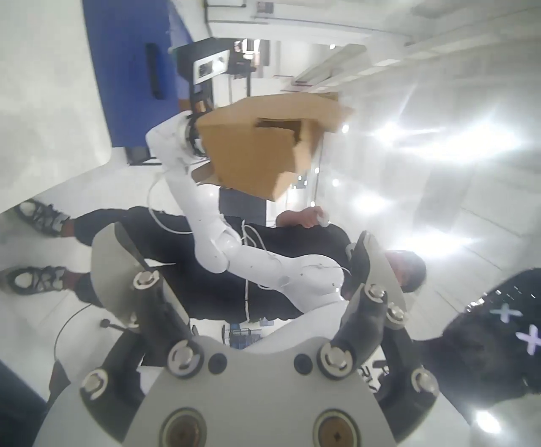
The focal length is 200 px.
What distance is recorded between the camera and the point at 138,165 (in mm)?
1816

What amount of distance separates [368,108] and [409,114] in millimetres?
1255

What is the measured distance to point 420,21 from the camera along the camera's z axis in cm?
363.7

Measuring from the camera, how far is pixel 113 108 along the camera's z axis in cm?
56.6

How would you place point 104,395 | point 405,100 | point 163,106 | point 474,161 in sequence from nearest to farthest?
1. point 104,395
2. point 163,106
3. point 474,161
4. point 405,100

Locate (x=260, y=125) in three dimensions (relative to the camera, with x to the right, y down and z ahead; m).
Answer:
(-0.002, -0.078, 0.159)

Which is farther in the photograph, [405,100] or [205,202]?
[405,100]

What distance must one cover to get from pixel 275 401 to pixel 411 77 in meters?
6.398

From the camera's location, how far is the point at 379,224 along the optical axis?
524.1 cm

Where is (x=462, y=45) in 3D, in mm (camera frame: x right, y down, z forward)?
(3603, -3209, 3134)

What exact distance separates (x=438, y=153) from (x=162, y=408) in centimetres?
570.3

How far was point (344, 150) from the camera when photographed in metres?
6.144

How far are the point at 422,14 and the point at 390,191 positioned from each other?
3.685 m

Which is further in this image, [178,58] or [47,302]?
[47,302]

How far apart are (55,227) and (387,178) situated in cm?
590.2

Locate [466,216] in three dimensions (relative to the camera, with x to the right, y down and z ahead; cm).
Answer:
(430.1, -15.1, 400.9)

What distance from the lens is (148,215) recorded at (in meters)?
0.795

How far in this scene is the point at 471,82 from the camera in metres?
3.333

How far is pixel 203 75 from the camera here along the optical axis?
9.99 inches

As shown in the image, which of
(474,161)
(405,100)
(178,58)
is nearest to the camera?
(178,58)

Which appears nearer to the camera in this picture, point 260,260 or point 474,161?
point 260,260

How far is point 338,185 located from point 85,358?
21.861 ft

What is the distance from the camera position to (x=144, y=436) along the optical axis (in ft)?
0.144
